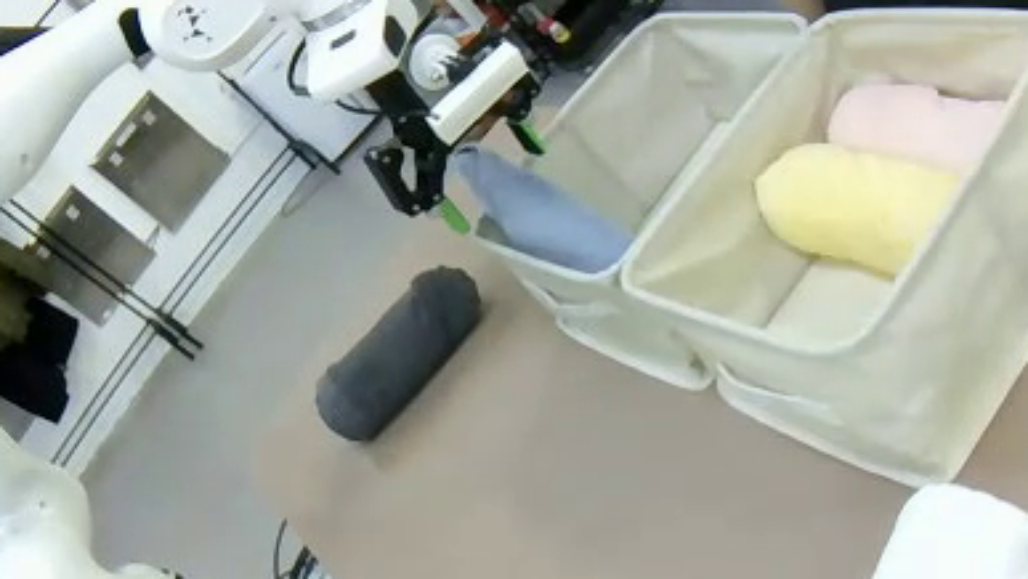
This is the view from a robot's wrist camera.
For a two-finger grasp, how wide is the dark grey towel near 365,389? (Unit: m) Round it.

About 0.08 m.

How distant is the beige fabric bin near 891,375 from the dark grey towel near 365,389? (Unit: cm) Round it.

roughly 60 cm

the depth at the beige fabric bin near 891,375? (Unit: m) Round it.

It's 0.51 m away.

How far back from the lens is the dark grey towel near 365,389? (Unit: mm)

Around 963 mm.

